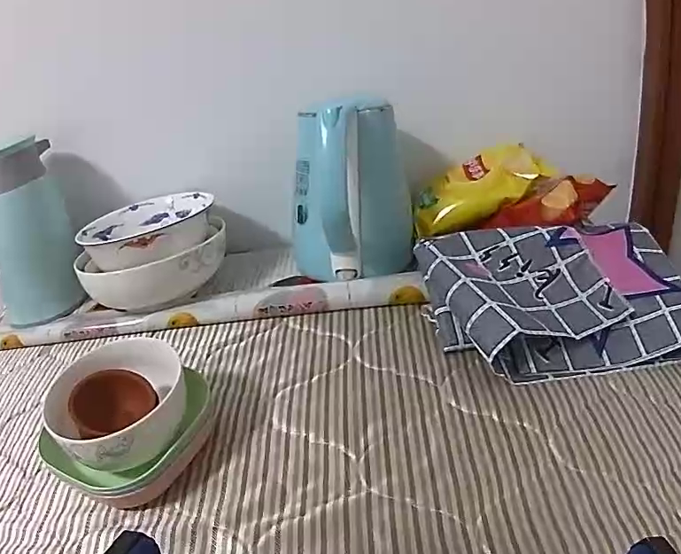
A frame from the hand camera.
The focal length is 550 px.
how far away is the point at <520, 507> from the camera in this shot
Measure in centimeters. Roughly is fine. Approximately 34 centimeters.
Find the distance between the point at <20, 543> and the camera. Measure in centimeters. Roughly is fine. Approximately 34 centimeters.
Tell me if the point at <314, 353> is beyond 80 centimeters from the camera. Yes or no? No.
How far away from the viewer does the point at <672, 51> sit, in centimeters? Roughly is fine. Approximately 59 centimeters.
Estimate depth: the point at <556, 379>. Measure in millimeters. Approximately 451 millimeters.
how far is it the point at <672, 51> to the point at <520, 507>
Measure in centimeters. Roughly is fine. Approximately 63 centimeters.
